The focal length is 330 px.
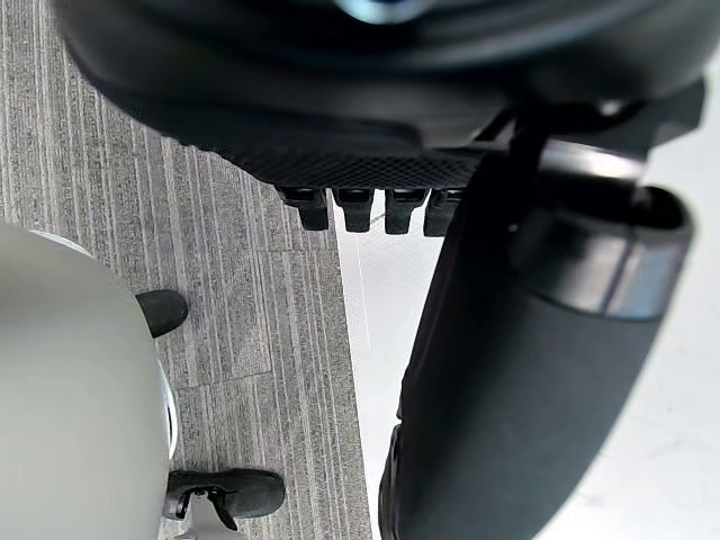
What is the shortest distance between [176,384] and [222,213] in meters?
0.286

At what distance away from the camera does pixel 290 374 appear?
0.599 meters

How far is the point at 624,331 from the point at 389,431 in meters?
0.547

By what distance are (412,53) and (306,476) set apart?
67.7cm

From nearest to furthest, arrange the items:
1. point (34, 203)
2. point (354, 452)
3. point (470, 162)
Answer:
point (470, 162) < point (34, 203) < point (354, 452)

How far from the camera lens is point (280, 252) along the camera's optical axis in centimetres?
61.0

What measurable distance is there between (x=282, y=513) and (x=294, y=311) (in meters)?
0.345

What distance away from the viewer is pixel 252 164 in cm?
7.2

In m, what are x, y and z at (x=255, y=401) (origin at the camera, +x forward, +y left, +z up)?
(0.570, 0.203, -0.195)

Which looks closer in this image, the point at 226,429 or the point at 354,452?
the point at 226,429

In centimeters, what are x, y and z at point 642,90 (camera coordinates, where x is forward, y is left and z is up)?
(4.7, -3.7, 2.7)

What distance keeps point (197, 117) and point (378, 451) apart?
617mm

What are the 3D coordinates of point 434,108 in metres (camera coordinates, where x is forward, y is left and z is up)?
(0.047, -0.008, 0.025)

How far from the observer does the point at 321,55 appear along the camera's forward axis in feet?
0.132

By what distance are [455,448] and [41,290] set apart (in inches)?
8.45

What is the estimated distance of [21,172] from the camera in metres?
0.467

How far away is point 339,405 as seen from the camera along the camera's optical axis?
63.3cm

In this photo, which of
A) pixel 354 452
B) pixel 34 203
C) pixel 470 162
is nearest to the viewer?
pixel 470 162

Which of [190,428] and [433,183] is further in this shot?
[190,428]

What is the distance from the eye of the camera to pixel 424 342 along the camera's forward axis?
0.055 meters

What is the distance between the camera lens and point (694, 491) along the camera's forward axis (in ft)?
0.646

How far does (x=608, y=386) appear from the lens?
4.6 cm
